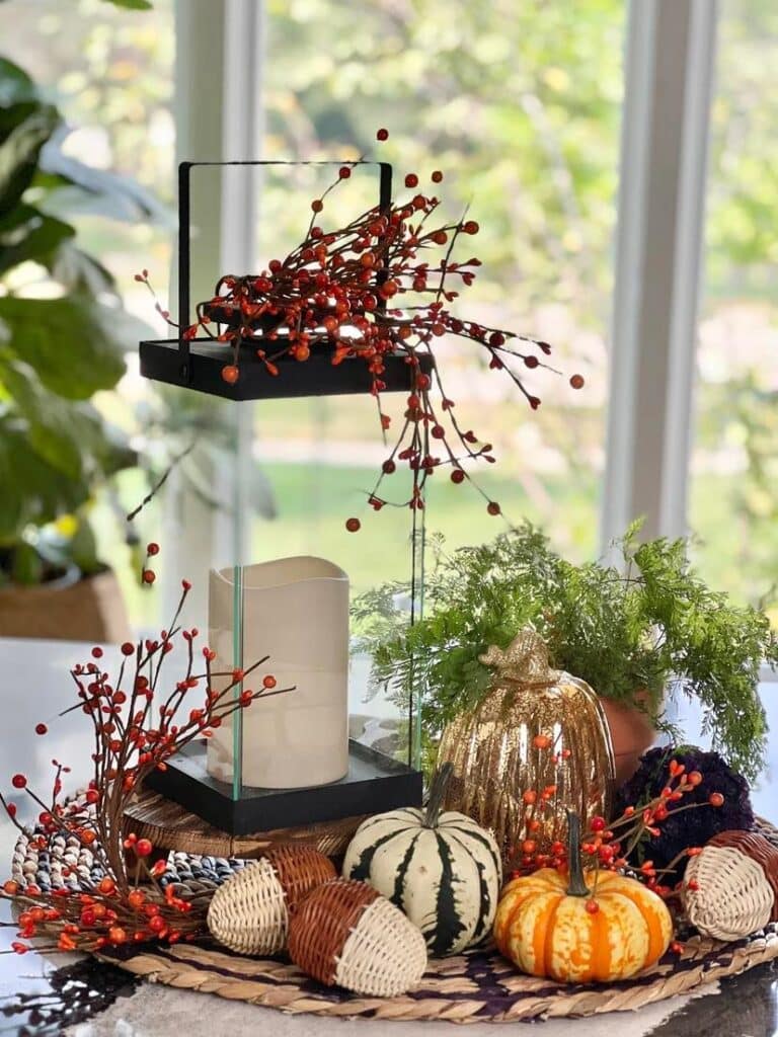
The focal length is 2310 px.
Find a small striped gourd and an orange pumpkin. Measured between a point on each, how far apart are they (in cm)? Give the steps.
Small striped gourd: at (433, 870), depth ≈ 139.6 cm
Orange pumpkin: at (579, 923), depth ≈ 136.7 cm
Gap in the image plane ≈ 9.1 cm
Depth gap = 139.6 - 136.7 = 2.9 cm
Straight-line distance = sqrt(gap in the image plane^2 + depth gap^2) = sqrt(9.1^2 + 2.9^2) = 9.6 cm
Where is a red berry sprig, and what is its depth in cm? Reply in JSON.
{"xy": [374, 324], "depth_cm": 144.7}
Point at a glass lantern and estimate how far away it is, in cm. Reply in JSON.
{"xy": [286, 530], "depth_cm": 147.3}
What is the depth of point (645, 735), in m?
1.590
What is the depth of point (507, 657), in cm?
148.8
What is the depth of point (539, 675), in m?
1.493
